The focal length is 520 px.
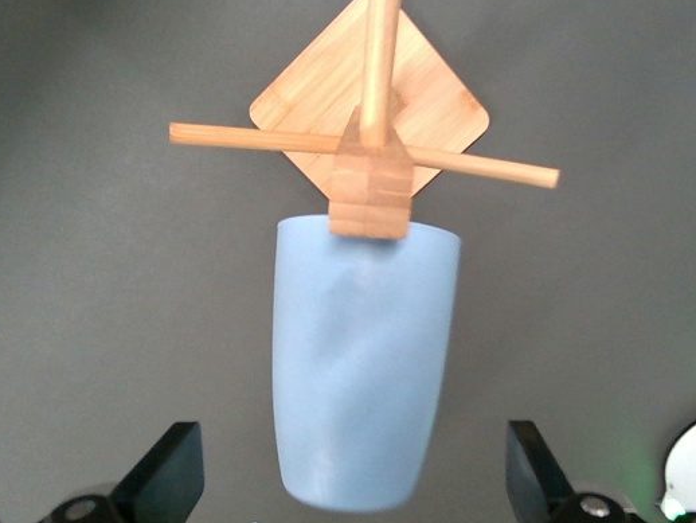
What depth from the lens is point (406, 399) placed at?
0.192 metres

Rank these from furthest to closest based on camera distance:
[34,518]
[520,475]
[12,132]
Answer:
[34,518] → [12,132] → [520,475]

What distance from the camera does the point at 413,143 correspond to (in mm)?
488

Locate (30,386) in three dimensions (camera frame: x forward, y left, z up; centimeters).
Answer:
(59.2, 35.0, -13.8)

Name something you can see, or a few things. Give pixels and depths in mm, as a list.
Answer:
- cup (360, 363): 185 mm

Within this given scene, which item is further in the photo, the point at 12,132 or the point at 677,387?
the point at 677,387

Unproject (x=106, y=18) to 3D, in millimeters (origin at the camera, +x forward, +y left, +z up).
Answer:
(471, 215, 217)

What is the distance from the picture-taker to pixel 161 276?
54.5cm

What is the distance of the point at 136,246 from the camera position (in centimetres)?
53.6

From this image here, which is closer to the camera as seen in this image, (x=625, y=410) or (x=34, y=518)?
(x=625, y=410)

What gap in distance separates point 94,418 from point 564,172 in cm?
57.3

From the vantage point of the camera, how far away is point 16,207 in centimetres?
52.9

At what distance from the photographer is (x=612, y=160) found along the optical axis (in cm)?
48.8

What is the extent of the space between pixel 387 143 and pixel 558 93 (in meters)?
0.360

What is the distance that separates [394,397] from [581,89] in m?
0.404

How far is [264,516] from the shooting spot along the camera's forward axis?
2.082 ft

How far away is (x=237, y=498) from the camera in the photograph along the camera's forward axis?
2.057 ft

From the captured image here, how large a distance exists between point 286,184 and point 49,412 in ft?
1.243
